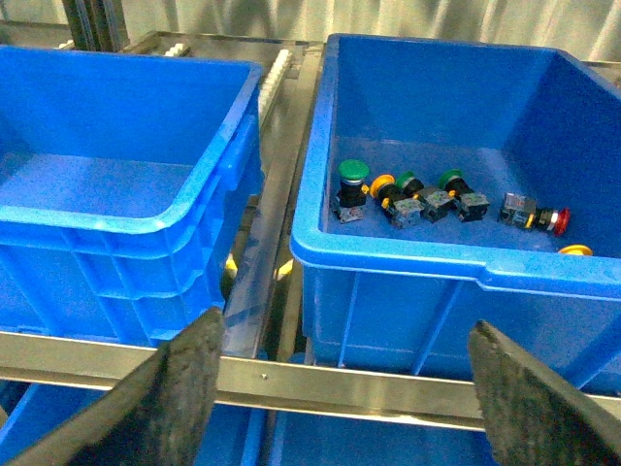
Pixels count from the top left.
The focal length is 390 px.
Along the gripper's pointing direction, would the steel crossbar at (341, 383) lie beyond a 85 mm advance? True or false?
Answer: True
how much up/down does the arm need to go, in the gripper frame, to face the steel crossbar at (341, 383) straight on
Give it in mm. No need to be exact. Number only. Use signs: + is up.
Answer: -216
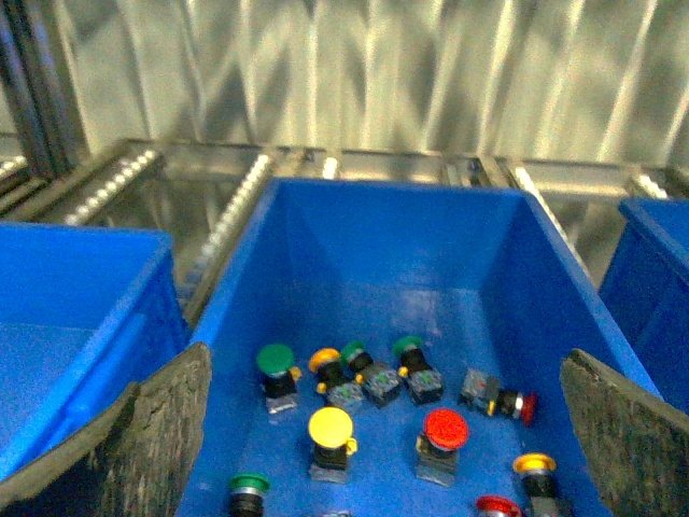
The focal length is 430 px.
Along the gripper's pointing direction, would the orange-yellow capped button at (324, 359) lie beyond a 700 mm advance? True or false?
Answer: False
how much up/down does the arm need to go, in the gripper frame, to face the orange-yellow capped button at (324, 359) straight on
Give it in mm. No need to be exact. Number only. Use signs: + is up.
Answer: -288
